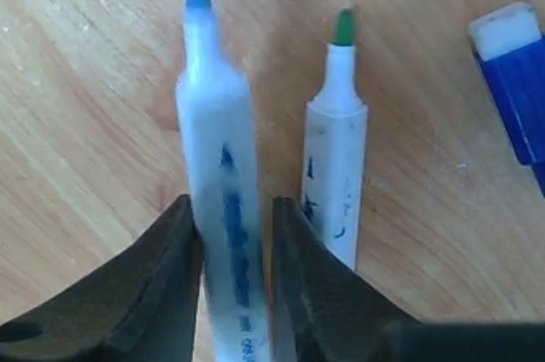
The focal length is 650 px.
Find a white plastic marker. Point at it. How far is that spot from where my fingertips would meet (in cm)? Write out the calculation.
Where the fingertips would meet: at (236, 215), depth ≈ 14.9 cm
White plastic marker: at (215, 110), depth ≈ 11.6 cm
Ahead = object depth − fingertip depth = 11.6 − 14.9 = -3.3 cm
Right of the fingertips ≈ -0.2 cm
Down from the fingertips ≈ -2.3 cm
Straight-line distance = √(ahead² + right² + down²) = √((-3.3)² + (-0.2)² + (-2.3)²) = 4.0 cm
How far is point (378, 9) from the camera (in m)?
0.134
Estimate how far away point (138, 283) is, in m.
0.094
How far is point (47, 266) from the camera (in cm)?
16.9
